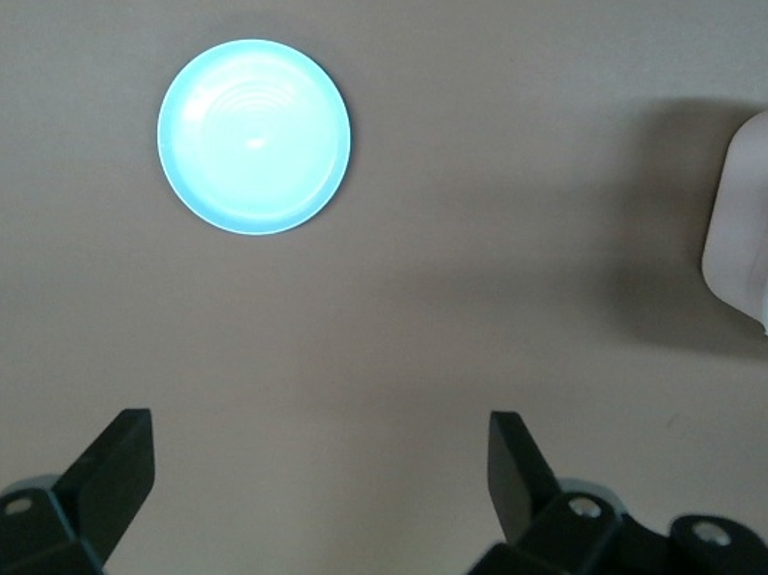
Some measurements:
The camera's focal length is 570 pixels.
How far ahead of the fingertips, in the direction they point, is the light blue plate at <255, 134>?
approx. 40.6 centimeters
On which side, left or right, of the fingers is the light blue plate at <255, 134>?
left
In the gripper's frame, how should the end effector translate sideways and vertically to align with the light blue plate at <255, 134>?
left by 8.9 centimeters, then up by 11.9 centimeters
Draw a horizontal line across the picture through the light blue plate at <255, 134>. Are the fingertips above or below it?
below
